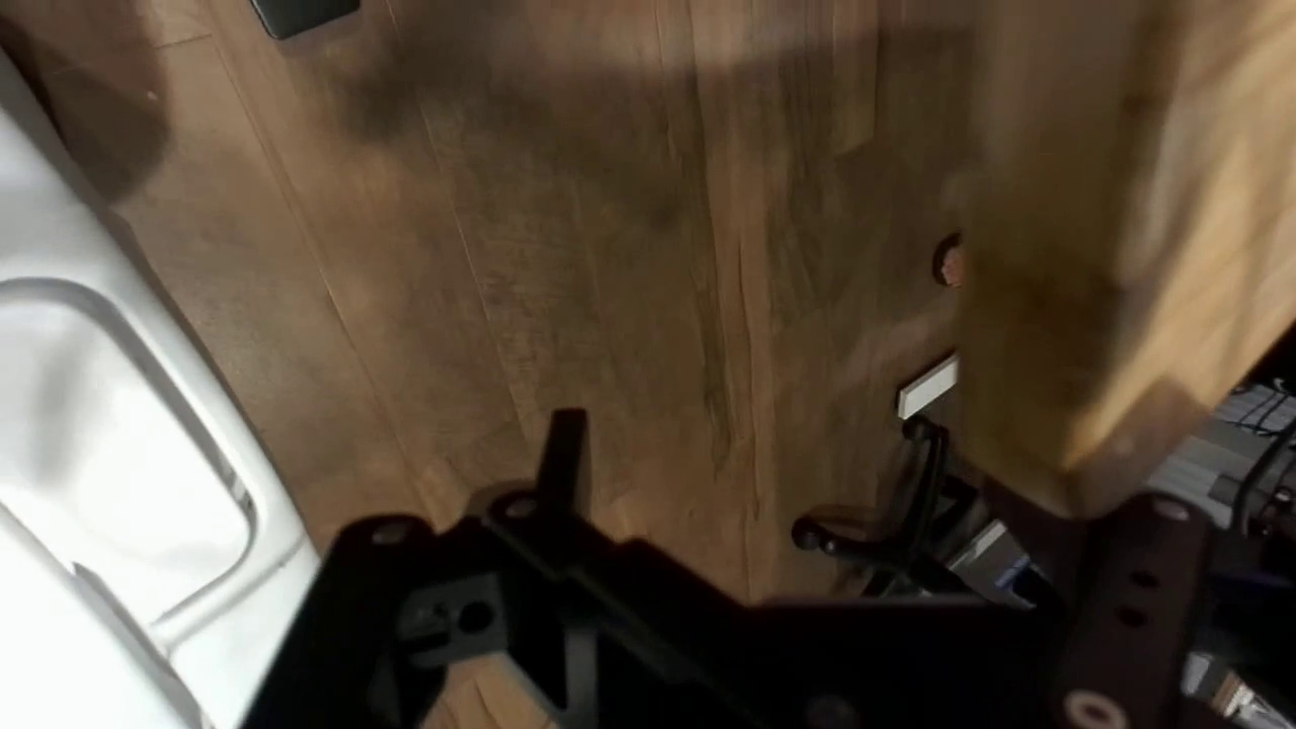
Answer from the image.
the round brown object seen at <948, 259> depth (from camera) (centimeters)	146.9
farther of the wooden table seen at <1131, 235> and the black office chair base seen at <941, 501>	black office chair base
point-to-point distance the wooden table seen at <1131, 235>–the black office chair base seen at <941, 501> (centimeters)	190.1
